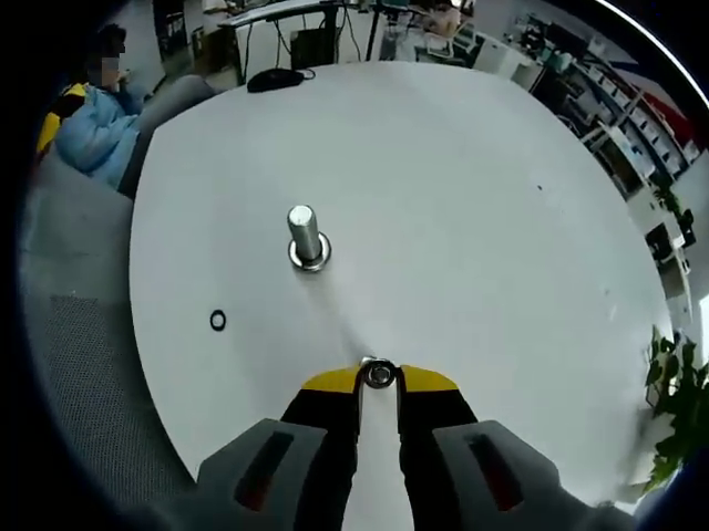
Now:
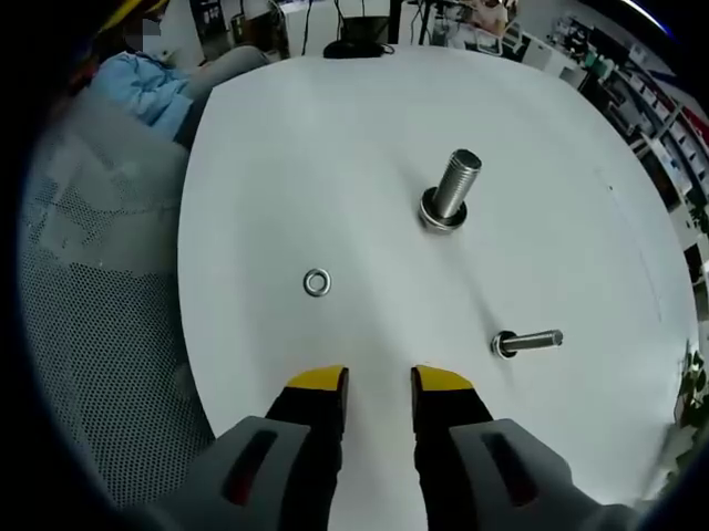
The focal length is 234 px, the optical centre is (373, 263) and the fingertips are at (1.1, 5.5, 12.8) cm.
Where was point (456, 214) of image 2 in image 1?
[318, 255]
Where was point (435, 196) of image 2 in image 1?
[295, 244]
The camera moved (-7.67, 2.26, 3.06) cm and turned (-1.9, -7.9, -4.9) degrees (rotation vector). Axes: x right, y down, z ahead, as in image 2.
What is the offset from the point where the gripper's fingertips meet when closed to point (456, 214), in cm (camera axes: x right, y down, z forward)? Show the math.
In image 1: (318, 255)
Lens distortion: small
Without the rotation = (318, 255) rotated by (1.9, 7.9, 4.9) degrees = (352, 244)
Shift in x = 352 - 456 = -104 px
Pixels from centre = 352 - 373 = -21 px
Depth = (focal length * move right - pixels from centre * move ahead) / shift = (234 * (-7.67) - (-21) * 3.06) / (-104) = (-1794.78 - (-64.26)) / (-104) = -1730.52 / (-104) = 16.6 cm
Right of the camera ~ 6.3 cm
Down from the camera ~ -3.8 cm
From the fingertips = (right, down, depth) - fingertips = (6.3, -3.8, 16.6) - (1.1, 5.5, 12.8) = (5.2, -9.3, 3.8) cm
Between the fingers? no
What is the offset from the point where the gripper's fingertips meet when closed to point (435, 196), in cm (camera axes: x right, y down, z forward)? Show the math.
In image 1: (295, 244)
Lens distortion: small
Without the rotation = (295, 244) rotated by (1.9, 7.9, 4.9) degrees = (331, 232)
Shift in x = 331 - 435 = -104 px
Pixels from centre = 331 - 373 = -42 px
Depth = (focal length * move right - pixels from centre * move ahead) / shift = (234 * (-7.67) - (-42) * 3.06) / (-104) = (-1794.78 - (-128.52)) / (-104) = -1666.26 / (-104) = 16.0 cm
Right of the camera ~ 4.5 cm
Down from the camera ~ -4.9 cm
From the fingertips = (right, down, depth) - fingertips = (4.5, -4.9, 16.0) - (1.1, 5.5, 12.8) = (3.4, -10.4, 3.2) cm
Between the fingers? no
